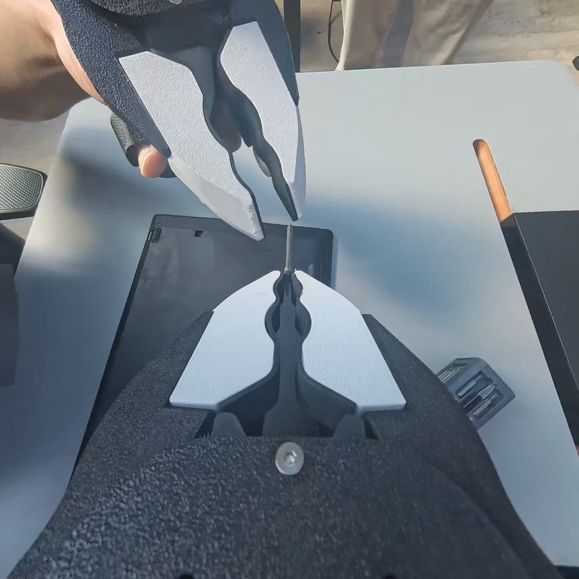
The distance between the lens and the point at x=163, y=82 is eleven centimetres.
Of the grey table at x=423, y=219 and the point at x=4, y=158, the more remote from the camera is the point at x=4, y=158.
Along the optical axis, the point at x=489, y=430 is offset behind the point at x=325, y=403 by sixteen centimetres.
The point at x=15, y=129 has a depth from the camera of one hundred forty-one centimetres.
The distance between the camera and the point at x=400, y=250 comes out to twenty-eight centimetres.
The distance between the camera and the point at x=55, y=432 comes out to twenty-three centimetres.
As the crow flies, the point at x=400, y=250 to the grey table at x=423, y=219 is five centimetres.
